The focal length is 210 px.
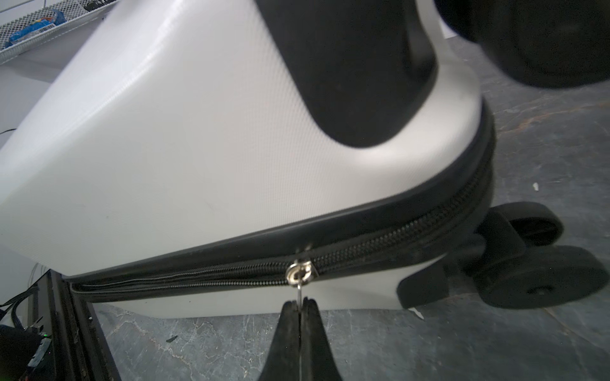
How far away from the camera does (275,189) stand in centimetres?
7.7

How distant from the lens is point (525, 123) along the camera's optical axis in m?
0.233

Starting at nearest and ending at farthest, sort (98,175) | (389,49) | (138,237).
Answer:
(389,49) → (98,175) → (138,237)

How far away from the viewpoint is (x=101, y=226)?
0.108 m

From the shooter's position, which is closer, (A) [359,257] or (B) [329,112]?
(B) [329,112]

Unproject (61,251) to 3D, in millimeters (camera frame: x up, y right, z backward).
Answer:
(-36, -148, -132)

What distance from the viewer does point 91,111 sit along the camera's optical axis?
0.237ft

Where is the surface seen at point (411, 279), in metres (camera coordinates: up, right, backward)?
(-0.045, 0.060, -0.114)

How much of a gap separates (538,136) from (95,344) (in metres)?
0.601

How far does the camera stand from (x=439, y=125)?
6.8cm

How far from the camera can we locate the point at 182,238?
10.3 centimetres

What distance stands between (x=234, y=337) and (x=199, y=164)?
0.683 ft

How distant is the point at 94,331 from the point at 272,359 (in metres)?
0.426

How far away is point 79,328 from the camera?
34.5 cm

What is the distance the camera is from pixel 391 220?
0.080 m

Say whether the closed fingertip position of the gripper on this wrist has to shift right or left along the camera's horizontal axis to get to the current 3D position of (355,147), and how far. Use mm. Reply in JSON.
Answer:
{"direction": "right", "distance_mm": 17}

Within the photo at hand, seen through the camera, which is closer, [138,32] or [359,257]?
[138,32]

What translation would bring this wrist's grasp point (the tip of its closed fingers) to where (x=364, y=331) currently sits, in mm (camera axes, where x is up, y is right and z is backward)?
(-57, 52, -77)

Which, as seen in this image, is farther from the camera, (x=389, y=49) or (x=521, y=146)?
(x=521, y=146)

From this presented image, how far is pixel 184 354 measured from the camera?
0.753ft

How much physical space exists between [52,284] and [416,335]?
0.714m

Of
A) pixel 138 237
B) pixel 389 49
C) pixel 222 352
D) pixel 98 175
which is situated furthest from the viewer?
pixel 222 352

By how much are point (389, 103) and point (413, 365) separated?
0.170 meters

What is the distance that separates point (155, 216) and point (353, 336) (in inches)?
6.58

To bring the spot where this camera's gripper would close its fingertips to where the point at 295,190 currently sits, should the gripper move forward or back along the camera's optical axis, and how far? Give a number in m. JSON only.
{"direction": "back", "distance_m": 0.019}

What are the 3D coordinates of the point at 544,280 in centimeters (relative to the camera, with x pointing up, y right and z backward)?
(-5.1, 14.7, -12.7)

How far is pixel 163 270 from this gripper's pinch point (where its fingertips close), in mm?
84
